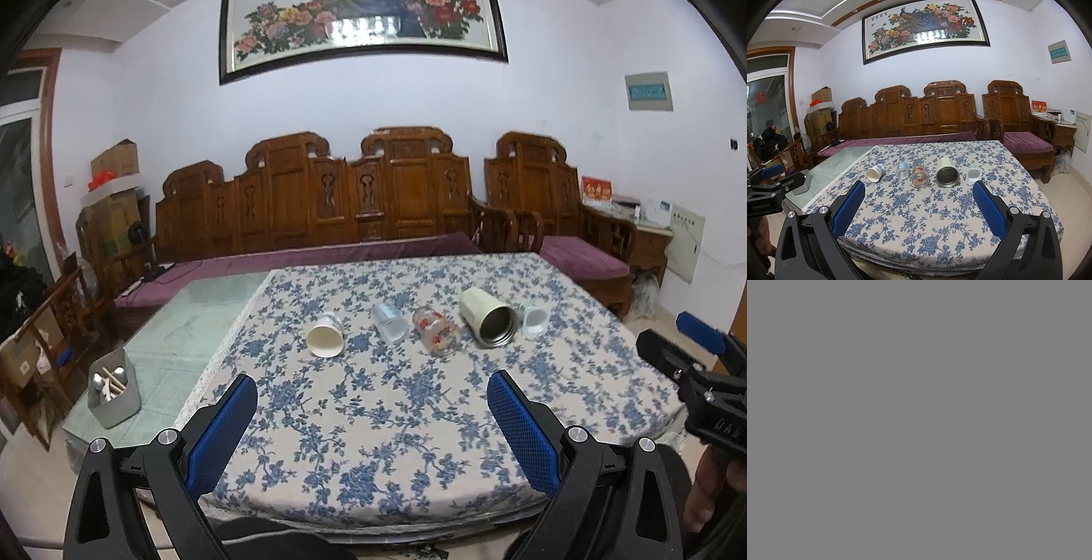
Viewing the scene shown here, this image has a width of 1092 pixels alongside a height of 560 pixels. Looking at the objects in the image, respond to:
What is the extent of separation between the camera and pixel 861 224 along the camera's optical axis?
346mm

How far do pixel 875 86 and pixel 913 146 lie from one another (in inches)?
51.06

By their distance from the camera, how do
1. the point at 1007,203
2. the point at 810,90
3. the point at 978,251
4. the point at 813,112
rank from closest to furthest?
1. the point at 978,251
2. the point at 1007,203
3. the point at 813,112
4. the point at 810,90

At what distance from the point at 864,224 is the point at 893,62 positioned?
186.2 centimetres

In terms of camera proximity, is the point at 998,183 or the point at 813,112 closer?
the point at 998,183

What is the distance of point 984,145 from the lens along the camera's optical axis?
0.824 m

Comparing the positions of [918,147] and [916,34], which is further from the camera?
[916,34]

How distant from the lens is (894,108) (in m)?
1.712

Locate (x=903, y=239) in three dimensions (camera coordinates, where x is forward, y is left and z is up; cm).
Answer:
(29.1, 4.3, -25.6)

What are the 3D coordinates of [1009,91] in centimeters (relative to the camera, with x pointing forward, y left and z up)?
(128.9, -115.2, 68.6)

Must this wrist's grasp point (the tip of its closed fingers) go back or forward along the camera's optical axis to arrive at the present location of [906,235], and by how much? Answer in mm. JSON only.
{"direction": "forward", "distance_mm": 176}

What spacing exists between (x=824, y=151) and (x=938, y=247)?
1.858 metres

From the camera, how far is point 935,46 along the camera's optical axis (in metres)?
1.371

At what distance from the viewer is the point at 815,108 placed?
1.622m

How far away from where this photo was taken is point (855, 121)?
1.894m

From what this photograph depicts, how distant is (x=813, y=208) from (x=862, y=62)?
6.689 feet

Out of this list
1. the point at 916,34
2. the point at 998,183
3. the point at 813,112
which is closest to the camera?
the point at 998,183

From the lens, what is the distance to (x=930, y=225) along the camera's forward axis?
1.084 feet

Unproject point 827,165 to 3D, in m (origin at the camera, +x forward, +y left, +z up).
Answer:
(0.814, 0.681, -0.153)

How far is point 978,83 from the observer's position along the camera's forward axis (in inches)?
55.48

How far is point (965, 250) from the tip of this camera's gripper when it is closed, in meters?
0.269

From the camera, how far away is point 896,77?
1622mm

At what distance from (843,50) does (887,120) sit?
5.367ft

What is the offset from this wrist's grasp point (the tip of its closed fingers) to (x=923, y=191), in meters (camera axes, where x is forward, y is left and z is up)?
(0.360, -0.018, -0.142)

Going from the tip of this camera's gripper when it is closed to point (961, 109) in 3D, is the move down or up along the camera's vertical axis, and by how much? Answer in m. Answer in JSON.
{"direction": "up", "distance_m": 0.463}

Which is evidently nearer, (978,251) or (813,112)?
(978,251)

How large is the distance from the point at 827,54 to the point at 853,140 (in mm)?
1947
